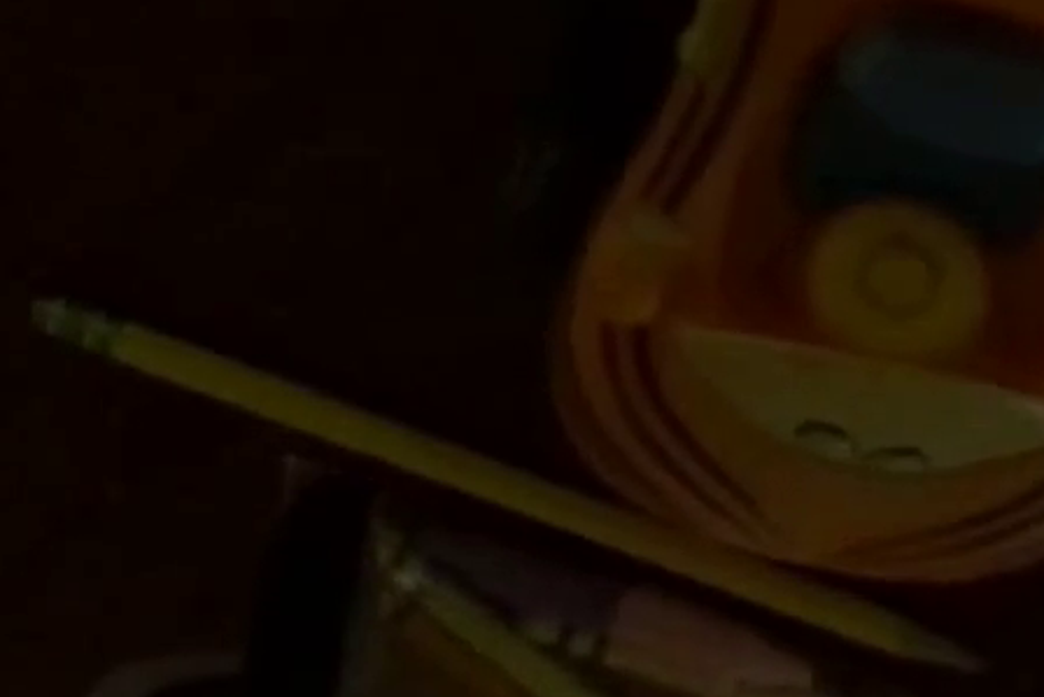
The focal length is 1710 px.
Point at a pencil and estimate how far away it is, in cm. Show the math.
Pixel: (124, 341)
Endpoints: (32, 309), (976, 665)
Size in the image = sqrt((976 - 32)^2 + (665 - 309)^2) = 1009 px
True size: about 17.0 cm
Distance = focal length * true size / size in the image = 1710 * 17.0 / 1009 = 28.8 cm
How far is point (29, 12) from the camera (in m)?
0.258
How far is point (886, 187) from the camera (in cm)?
19.2
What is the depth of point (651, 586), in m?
0.291
